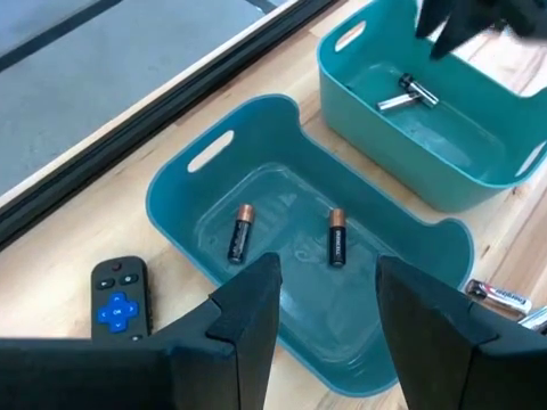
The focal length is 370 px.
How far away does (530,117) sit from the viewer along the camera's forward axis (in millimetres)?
332

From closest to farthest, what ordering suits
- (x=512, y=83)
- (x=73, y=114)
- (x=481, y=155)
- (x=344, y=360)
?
(x=344, y=360)
(x=481, y=155)
(x=512, y=83)
(x=73, y=114)

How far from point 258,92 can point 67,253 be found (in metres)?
0.235

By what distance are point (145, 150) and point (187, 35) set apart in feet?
4.761

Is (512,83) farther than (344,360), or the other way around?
(512,83)

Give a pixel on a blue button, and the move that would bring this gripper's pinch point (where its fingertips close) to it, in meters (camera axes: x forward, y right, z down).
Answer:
(116, 298), offset (0.168, -0.132, 0.049)

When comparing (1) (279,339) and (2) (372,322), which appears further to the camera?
(2) (372,322)

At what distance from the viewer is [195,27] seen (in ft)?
5.382

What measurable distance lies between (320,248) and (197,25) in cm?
160.8

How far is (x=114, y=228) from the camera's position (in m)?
0.323

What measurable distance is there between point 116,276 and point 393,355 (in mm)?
247

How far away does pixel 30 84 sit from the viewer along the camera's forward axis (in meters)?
1.501

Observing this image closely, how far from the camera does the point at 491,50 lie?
17.17 inches

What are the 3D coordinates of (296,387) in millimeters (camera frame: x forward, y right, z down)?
(270, 18, 135)

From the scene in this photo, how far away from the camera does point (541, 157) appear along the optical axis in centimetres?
26.6

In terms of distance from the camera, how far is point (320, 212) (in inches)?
12.91

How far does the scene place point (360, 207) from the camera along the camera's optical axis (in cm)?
31.3

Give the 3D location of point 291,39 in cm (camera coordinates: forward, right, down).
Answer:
(43.1, 2.1, -19.3)
